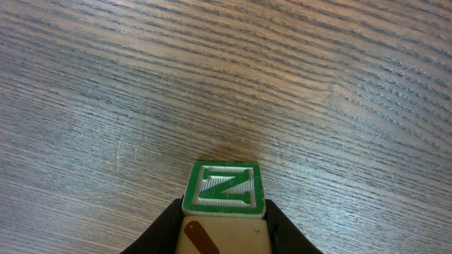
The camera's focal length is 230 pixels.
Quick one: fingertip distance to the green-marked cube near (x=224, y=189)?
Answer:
approximately 1.4 centimetres
